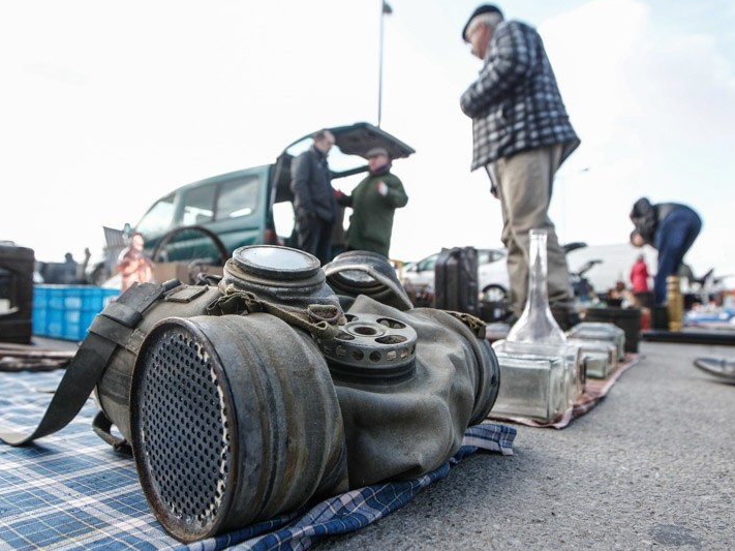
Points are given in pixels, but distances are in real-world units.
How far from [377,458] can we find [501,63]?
2.68m

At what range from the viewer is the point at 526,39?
2.95 metres

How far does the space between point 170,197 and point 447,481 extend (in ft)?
17.5

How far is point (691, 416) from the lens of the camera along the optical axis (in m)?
1.81

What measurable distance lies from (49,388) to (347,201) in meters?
3.35

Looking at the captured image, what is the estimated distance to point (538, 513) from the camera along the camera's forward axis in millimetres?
930

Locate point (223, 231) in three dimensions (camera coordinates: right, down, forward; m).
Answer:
(-1.38, -0.43, 4.81)

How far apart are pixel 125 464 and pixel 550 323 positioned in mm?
1615

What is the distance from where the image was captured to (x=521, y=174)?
3067 millimetres

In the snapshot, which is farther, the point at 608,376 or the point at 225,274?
the point at 608,376

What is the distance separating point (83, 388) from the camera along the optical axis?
1.04 m

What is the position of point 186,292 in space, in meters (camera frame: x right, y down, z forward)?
(-0.37, 0.03, 1.03)

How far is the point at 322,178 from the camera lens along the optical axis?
178 inches

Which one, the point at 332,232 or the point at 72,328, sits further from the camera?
the point at 332,232

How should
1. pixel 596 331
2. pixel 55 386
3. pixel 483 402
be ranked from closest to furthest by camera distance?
pixel 483 402 → pixel 55 386 → pixel 596 331

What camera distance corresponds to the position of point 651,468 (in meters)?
1.20

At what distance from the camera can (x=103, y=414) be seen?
3.89 ft

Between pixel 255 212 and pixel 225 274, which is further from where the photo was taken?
pixel 255 212

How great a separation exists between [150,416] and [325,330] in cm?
31

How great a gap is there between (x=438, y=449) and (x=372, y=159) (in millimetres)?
4028

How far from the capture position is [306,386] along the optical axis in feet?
2.35

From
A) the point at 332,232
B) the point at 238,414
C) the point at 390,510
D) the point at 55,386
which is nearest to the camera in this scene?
the point at 238,414

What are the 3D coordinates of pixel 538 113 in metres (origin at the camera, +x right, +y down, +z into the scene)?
(1.03, -0.98, 3.03)
